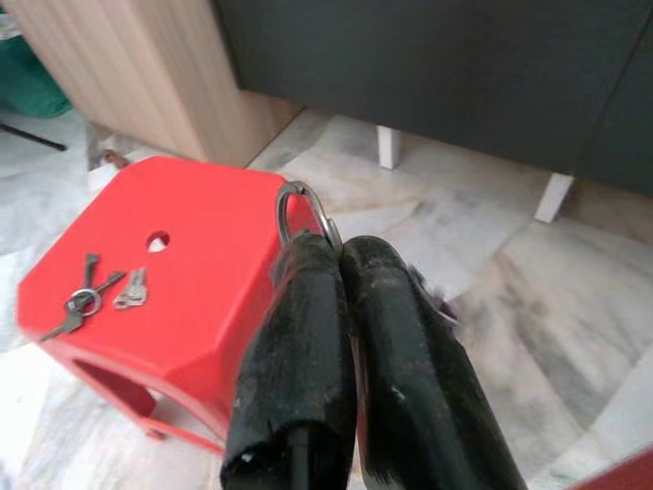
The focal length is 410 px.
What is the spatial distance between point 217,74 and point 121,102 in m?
0.30

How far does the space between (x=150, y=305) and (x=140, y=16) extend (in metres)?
0.65

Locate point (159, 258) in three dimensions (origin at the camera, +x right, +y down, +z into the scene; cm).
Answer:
(-17.4, 1.9, 43.2)

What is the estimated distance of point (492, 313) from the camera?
2.707ft

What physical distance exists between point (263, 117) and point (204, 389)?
922 mm

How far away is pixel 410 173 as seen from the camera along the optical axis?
1.08 m

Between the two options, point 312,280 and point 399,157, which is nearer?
point 312,280

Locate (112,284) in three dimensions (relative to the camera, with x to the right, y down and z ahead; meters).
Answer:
(-0.217, 0.044, 0.418)

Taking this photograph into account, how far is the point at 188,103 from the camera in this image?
0.94 metres

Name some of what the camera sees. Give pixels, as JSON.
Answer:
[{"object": "metal key ring", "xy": [302, 213]}]

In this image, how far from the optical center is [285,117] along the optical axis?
1.24 m

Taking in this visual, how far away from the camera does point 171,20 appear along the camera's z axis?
2.739 feet

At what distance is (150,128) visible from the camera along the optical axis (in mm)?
1103

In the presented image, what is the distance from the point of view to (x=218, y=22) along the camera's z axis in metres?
0.92

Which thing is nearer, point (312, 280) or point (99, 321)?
point (312, 280)

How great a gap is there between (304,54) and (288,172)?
36.4 cm

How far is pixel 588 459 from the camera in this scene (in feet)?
2.15

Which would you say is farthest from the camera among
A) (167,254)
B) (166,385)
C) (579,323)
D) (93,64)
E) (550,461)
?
(93,64)
